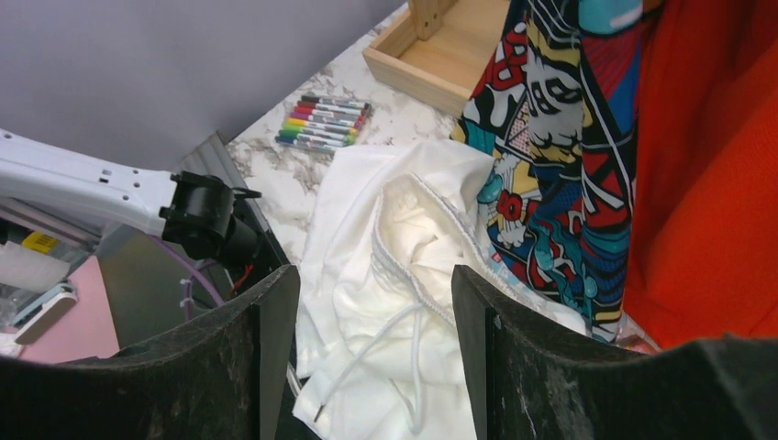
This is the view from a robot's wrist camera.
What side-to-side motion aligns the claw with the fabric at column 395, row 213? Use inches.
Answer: Right by 0.4 in
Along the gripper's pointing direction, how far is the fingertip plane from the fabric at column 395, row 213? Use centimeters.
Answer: ~21.0 cm
